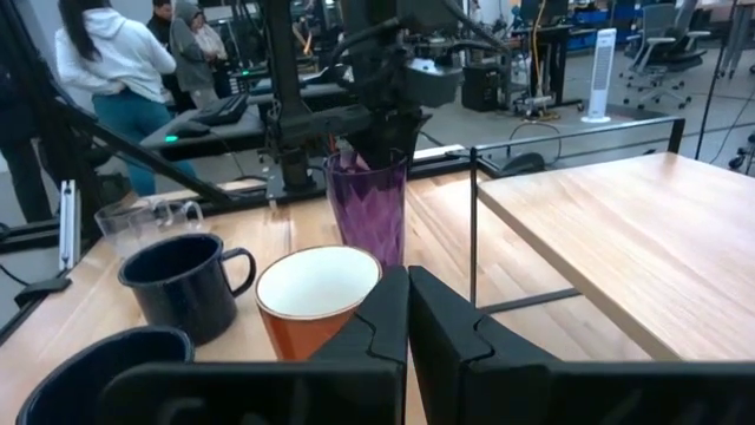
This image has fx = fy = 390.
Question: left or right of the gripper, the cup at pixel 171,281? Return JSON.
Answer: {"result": "left"}

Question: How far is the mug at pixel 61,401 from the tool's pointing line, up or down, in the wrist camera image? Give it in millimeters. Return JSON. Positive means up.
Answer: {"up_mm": -149}

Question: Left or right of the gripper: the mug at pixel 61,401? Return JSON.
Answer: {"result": "left"}

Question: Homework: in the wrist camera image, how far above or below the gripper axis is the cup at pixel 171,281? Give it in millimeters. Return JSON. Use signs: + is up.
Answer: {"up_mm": -129}

